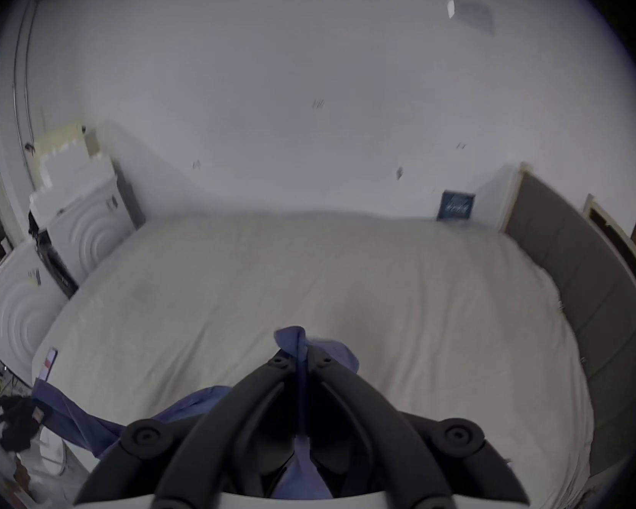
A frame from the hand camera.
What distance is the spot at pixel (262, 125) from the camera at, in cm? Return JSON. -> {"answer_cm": 80.9}
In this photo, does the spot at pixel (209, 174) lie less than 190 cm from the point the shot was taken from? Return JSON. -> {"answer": true}
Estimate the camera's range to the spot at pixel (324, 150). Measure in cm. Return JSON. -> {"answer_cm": 85.1}
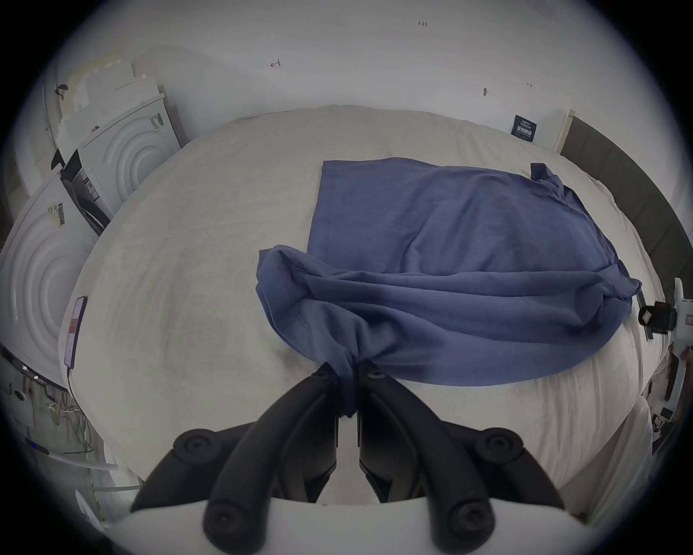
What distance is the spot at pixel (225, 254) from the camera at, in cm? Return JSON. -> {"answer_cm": 21.3}
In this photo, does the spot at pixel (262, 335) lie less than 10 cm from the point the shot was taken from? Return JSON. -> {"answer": false}
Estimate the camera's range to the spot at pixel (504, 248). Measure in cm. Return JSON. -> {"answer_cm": 19.6}
